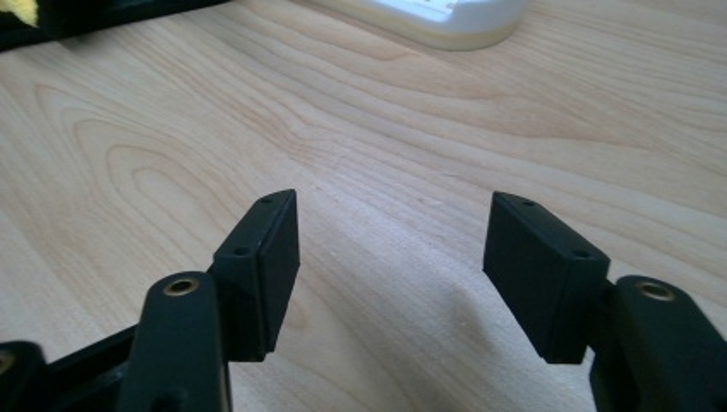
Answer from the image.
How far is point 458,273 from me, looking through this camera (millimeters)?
Estimated at 125 mm.
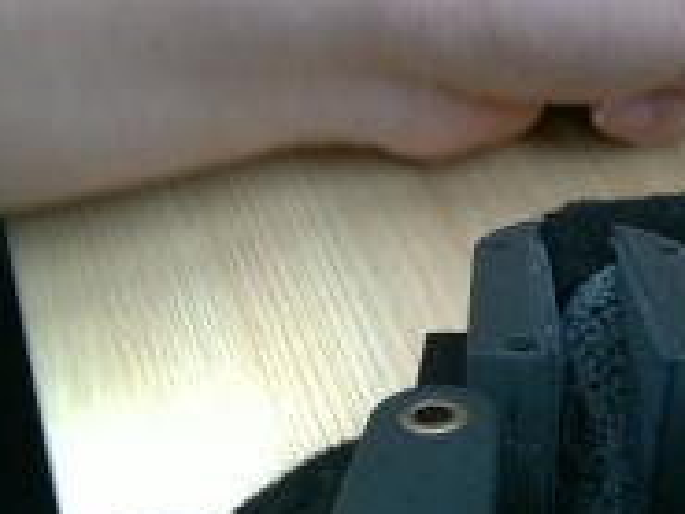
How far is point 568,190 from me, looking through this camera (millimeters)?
Estimated at 182 mm.
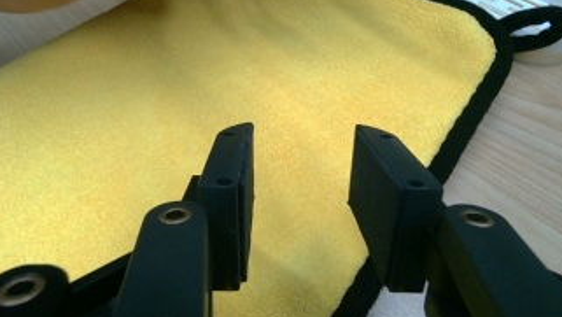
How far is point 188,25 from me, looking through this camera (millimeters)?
Estimated at 216 mm.
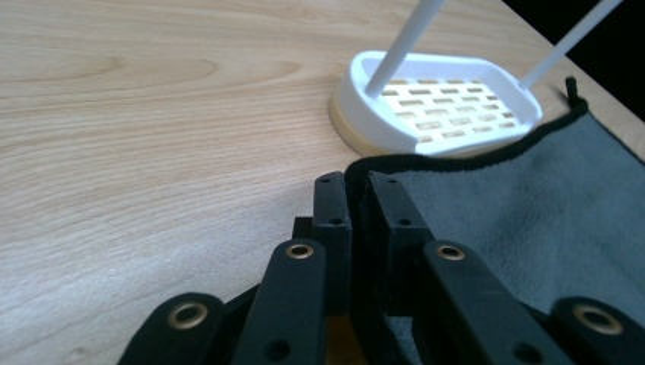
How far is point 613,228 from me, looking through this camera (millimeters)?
Estimated at 212 mm.
